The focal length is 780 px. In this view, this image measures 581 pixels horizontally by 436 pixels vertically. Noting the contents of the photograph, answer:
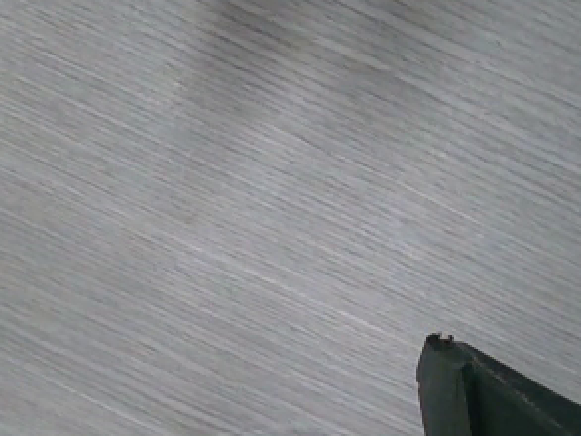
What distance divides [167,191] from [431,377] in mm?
147

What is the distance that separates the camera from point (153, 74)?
0.256 m

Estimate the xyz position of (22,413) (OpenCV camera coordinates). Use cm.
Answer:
(-11.4, 8.3, 31.7)

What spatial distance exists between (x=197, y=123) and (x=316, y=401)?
0.118 meters

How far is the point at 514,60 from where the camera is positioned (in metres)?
0.246

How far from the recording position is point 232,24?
9.76 inches

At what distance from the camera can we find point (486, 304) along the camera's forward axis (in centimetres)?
27.9

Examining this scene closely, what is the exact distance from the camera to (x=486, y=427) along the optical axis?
118mm

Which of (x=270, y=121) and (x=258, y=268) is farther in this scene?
(x=258, y=268)

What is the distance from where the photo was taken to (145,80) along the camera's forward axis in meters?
0.257

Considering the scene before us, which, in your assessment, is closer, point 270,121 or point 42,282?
point 270,121

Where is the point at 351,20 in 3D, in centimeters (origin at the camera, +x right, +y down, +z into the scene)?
(1.8, -6.0, 24.5)

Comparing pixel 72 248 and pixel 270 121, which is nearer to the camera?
pixel 270 121

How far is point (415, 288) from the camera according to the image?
27.9cm

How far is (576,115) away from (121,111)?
146mm

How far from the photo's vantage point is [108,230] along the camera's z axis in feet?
0.917

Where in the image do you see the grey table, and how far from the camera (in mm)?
(177, 82), 256 mm

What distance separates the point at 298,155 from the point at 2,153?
10.5cm
